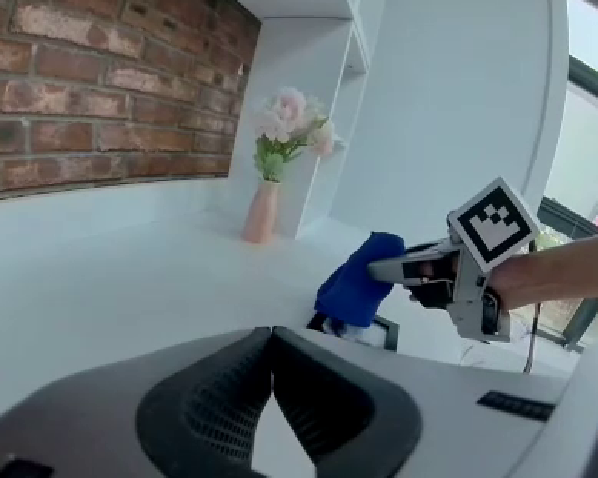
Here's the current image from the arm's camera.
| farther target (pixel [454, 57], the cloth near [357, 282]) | Pixel [454, 57] |
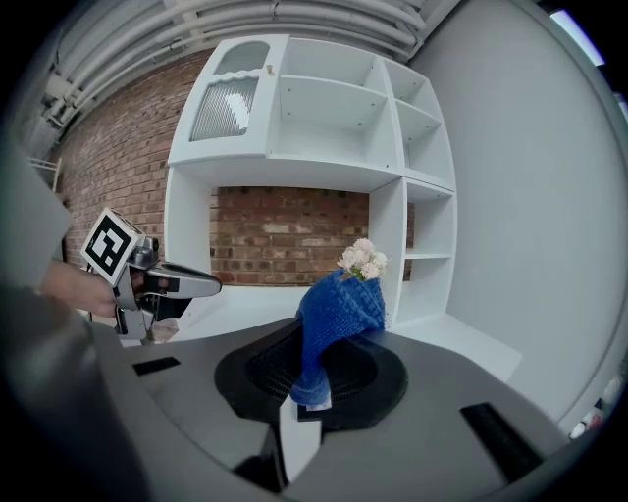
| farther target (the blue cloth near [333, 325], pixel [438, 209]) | Pixel [438, 209] |
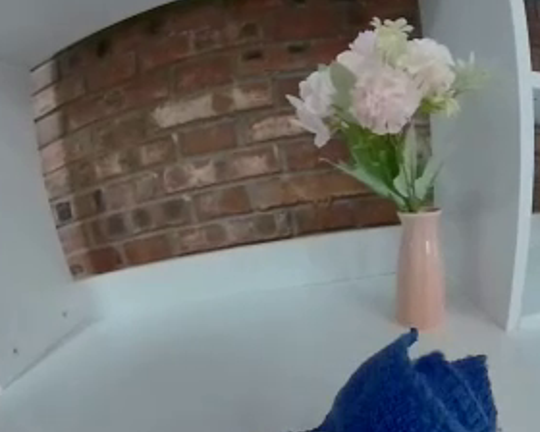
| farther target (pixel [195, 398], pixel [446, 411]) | Pixel [195, 398] |
